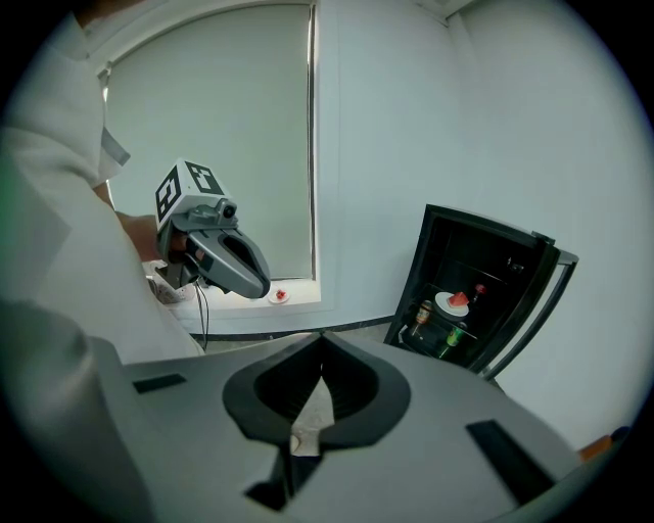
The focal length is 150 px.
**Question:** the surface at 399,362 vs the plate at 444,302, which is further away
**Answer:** Of the two, the surface at 399,362 and the plate at 444,302, the farther is the plate at 444,302.

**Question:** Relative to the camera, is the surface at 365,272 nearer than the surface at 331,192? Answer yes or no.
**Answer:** No.

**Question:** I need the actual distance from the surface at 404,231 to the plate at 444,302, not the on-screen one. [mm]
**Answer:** distance from the surface at 404,231 to the plate at 444,302 is roughly 502 millimetres

